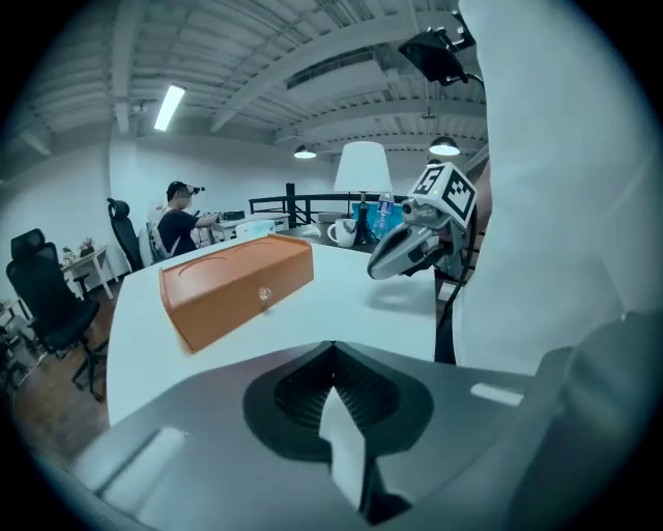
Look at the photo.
Work out how far the spot at <362, 327> is from the camera's viewpoint. No need to be exact.
20 cm

Distance between the spot at <362, 327> and the spot at <249, 164> please
No need to be exact.
473 cm

Give the depth of the spot at <298, 242> relative to the camera. No need to be exact.
31 cm

Say the depth of the spot at <226, 352>. No need to be exact.
16 cm

Determine the distance from the spot at <298, 242> to the spot at <226, 352>. No need to be exact.
23 cm

How far does the camera sit from the spot at <416, 154>? No need to be exact.
393 cm

I want to know how far the spot at <325, 325> is from the camera. No need to be exact.
21 cm

